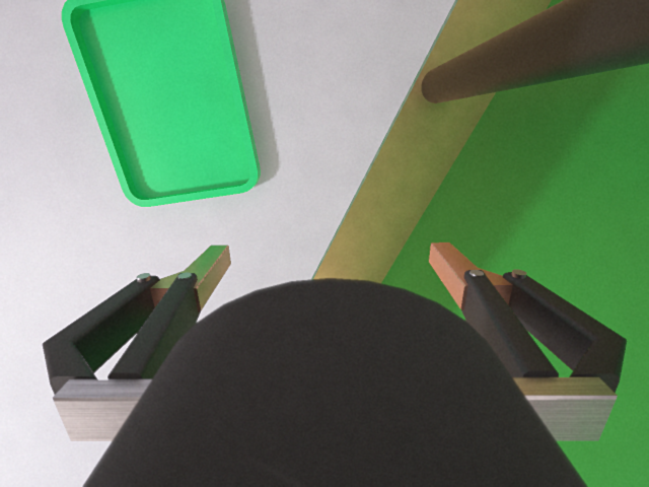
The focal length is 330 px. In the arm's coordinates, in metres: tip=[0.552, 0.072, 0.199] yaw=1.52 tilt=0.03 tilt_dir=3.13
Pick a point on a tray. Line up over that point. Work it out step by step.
Tray: at (165, 96)
Spot straight below the gripper: (329, 202)
Error right in the image: about -0.114 m
Error up in the image: about 0.076 m
Image right, in the arm's axes = (cos(yaw), sin(yaw)) = (cos(1.52), sin(1.52)) = (0.051, 0.999)
Image up, in the arm's axes = (-sin(yaw), cos(yaw)) = (-0.999, 0.051)
Move = error right * image right + error up * image up = -0.114 * (0.051, 0.999) + 0.076 * (-0.999, 0.051) = (-0.082, -0.110) m
Goal = tip + move = (0.552, 0.072) + (-0.082, -0.110) = (0.470, -0.038) m
Distance to move = sqrt((-0.082)^2 + (-0.110)^2) = 0.137 m
Lined up before moving (within 0.02 m)? 0.137 >= 0.02, so no
